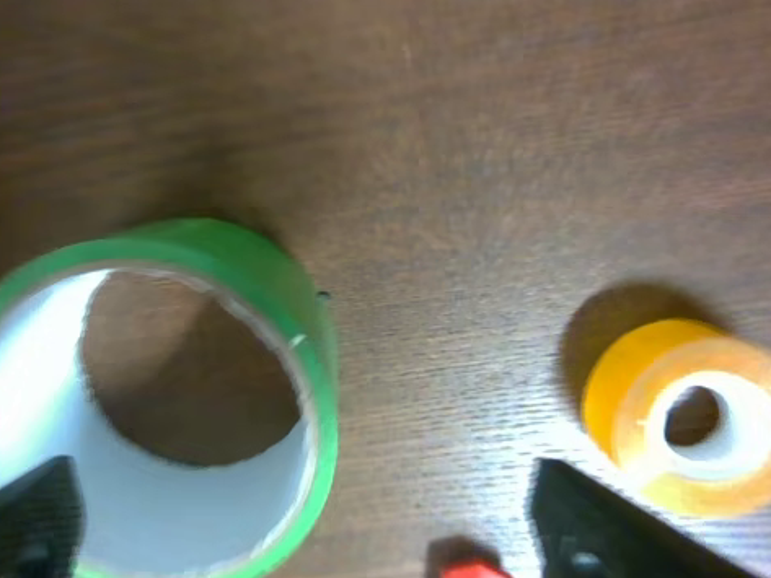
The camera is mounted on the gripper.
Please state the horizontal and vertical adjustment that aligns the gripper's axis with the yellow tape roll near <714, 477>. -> 11.7cm to the right; 4.2cm down
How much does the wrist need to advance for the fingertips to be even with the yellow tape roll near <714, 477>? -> roughly 4.5cm
